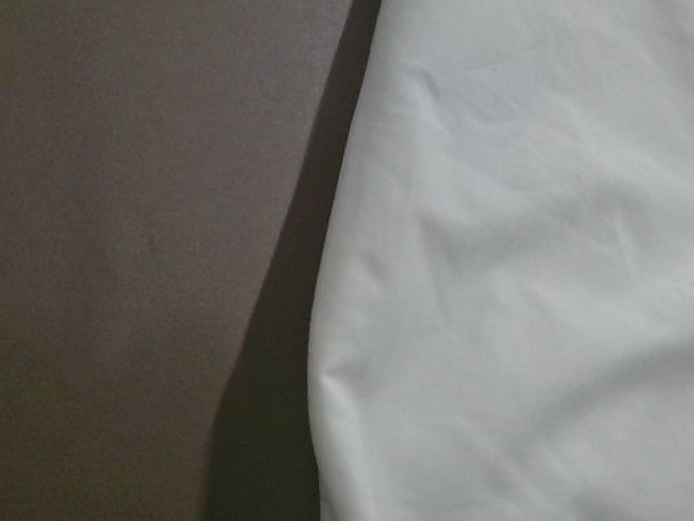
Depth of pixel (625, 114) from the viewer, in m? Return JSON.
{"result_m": 0.243}

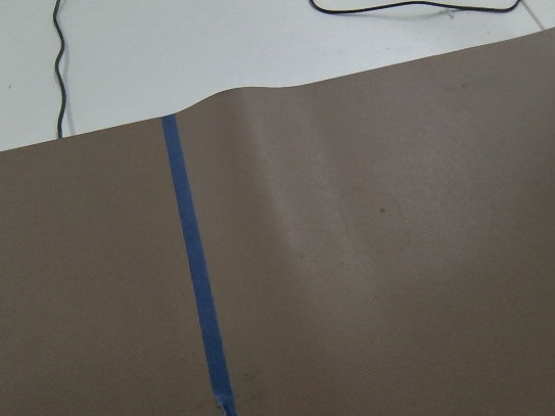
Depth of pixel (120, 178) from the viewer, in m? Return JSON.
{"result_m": 0.326}

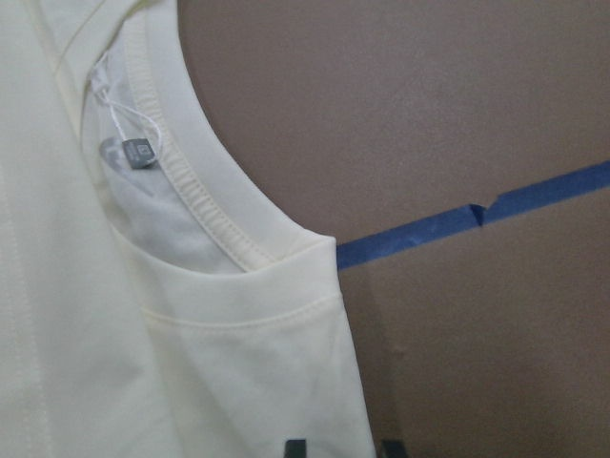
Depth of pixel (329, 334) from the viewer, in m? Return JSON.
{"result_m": 0.162}

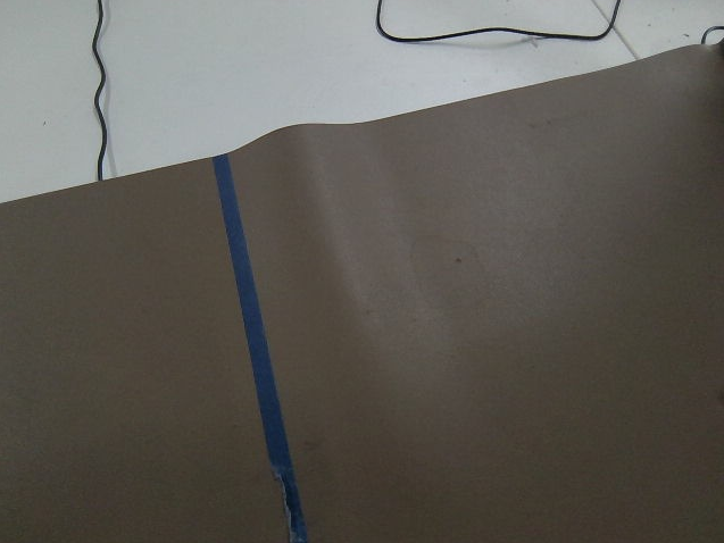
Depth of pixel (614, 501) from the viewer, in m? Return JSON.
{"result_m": 0.245}

